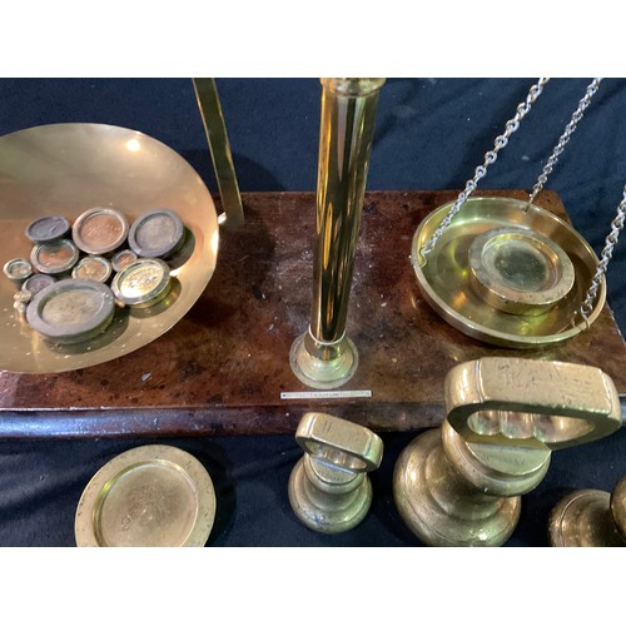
As for the brass suspension chain at (486, 164) and the bell-shaped brass weight at (496, 445), the farther away is the brass suspension chain.
The distance between the lens and the shallow brass plate at (468, 301) is 0.905 m.
Seen from the camera, the spot at pixel (247, 293) lies at a depth of 0.899 m.
The depth at the spot at pixel (95, 154) is 0.932 m.
Along the camera's viewing axis, the spot at pixel (134, 336) is 0.820 m out.
The distance separating the brass suspension chain at (486, 164) and the bell-shaped brass weight at (496, 445) is roughly 0.278 m.
A string stretched from the spot at pixel (95, 154) to the shallow brass plate at (468, 301) would measure 0.449 m.
